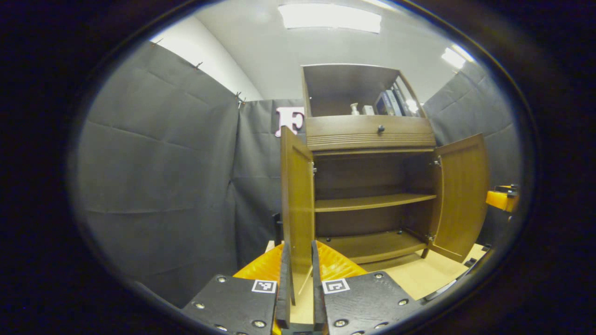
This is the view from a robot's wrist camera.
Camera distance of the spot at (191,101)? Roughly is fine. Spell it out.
Sixty-eight centimetres
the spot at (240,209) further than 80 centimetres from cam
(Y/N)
Y
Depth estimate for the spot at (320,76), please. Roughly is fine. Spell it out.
Seventy-seven centimetres
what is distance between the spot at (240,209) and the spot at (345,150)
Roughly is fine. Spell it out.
Ninety-five centimetres
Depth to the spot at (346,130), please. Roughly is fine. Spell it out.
Fifty-five centimetres
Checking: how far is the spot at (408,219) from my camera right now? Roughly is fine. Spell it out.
Seventy centimetres
